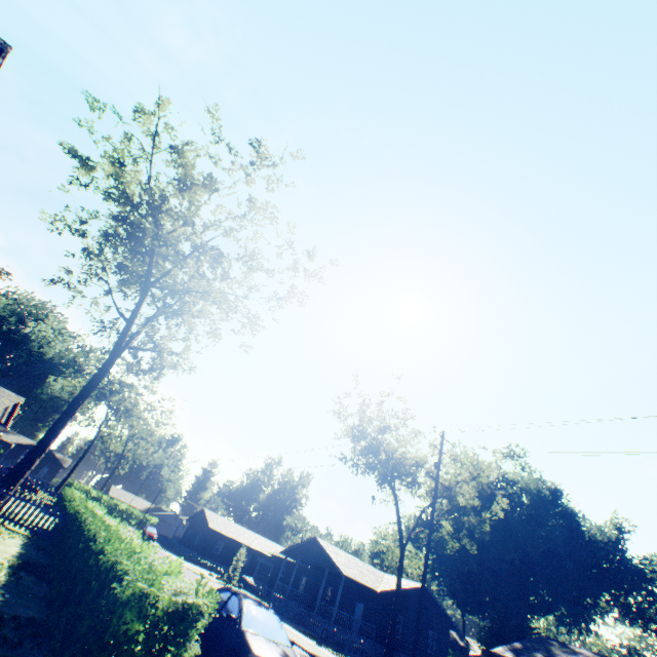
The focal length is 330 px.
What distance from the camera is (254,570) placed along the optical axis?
50.5 meters

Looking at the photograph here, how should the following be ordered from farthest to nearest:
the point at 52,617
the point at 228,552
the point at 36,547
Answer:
the point at 228,552 > the point at 36,547 > the point at 52,617

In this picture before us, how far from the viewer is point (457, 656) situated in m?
50.7

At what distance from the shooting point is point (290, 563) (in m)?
42.3

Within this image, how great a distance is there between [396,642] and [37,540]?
30.9m

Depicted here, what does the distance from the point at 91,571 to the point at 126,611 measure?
3.84 metres

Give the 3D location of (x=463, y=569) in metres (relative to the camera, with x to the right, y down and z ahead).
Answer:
(17.00, 30.32, 41.38)

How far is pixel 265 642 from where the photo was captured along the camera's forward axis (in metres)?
7.90

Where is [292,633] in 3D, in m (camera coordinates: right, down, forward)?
(-2.23, 18.68, 20.09)

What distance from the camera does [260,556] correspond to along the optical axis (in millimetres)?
48062

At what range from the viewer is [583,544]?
43.7m

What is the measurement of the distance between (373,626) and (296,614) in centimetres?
693

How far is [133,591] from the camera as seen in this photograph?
13.8 feet

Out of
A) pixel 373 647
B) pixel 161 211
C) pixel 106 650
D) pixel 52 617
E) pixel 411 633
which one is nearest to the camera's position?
pixel 106 650

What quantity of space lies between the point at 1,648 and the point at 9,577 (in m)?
4.62

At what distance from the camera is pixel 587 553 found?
40.4 m

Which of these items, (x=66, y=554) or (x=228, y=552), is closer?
(x=66, y=554)

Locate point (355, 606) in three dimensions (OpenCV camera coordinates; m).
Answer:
(2.63, 26.84, 31.75)

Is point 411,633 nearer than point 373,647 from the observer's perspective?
No

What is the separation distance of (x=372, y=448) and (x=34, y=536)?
22.8 m

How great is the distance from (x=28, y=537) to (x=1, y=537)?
2548 millimetres

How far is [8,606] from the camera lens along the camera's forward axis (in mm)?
6871

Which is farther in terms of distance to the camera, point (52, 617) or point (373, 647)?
point (373, 647)
